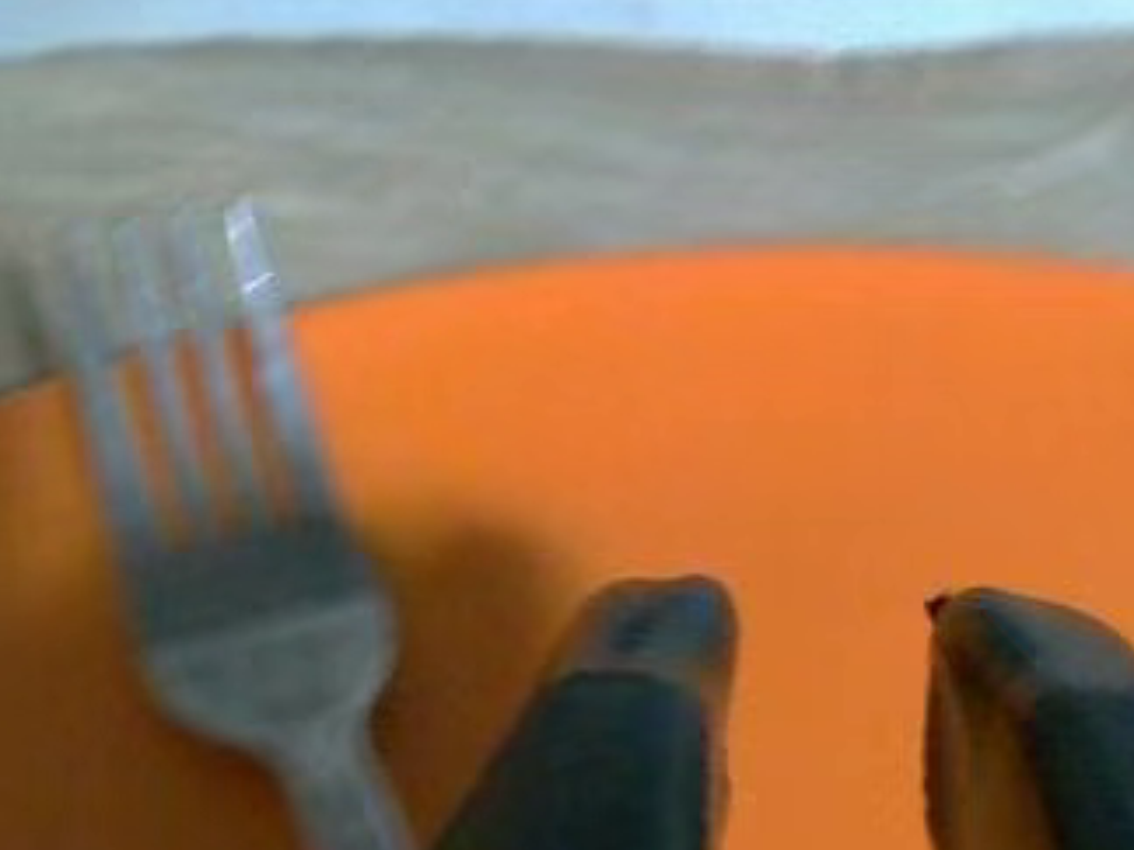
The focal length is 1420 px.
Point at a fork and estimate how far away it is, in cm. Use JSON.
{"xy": [260, 617], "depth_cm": 15.1}
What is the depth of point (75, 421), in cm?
16.2
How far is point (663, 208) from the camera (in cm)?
20.6
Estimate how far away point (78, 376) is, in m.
0.166
